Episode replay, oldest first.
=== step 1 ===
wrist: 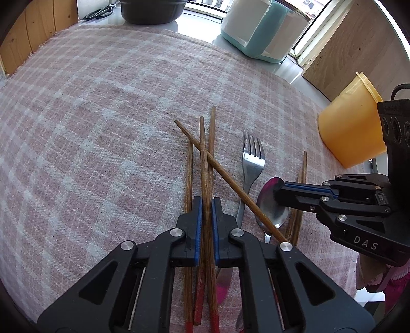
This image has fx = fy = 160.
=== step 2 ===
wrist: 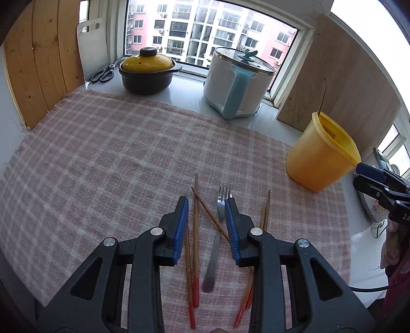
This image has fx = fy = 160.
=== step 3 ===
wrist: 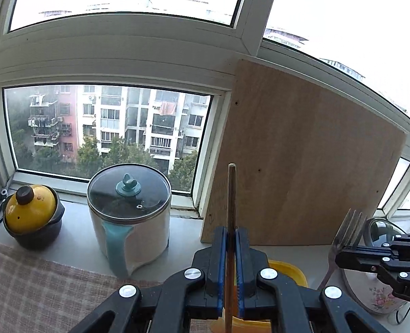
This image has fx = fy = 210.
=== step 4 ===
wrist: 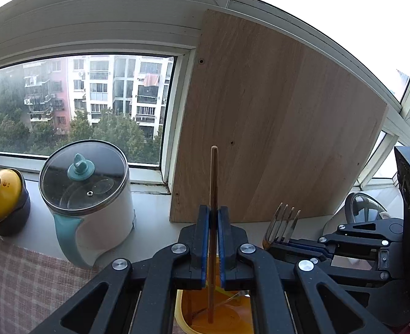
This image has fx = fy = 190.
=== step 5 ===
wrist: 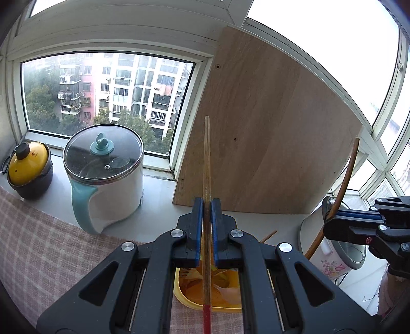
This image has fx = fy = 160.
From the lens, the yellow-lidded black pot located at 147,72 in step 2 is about 33.0 cm away.
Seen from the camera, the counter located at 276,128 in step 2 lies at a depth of 43.5 cm.
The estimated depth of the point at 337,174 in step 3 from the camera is 43.1 cm.
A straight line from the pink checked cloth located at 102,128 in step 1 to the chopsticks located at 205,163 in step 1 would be 10.5 cm long.
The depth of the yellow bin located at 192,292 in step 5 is 22.4 cm.
